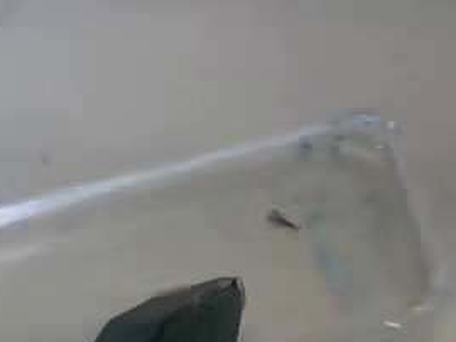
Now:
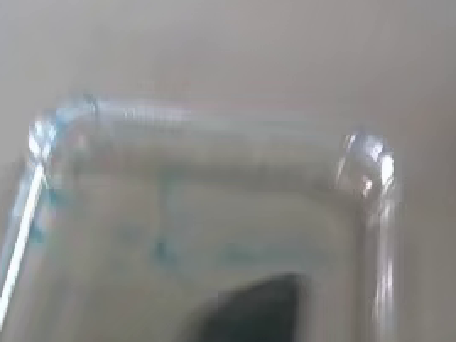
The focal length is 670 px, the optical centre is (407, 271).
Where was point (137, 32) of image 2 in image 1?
out of view
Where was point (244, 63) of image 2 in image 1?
out of view
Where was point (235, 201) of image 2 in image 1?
out of view
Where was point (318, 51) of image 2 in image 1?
out of view
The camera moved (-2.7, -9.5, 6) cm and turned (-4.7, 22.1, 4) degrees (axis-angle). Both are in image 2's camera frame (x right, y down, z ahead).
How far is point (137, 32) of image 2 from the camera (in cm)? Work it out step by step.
In image 1: out of view, so can't triangulate
Depth ≈ 13.6 cm
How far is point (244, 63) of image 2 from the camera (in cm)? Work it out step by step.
In image 1: out of view, so can't triangulate
Depth ≈ 13.8 cm
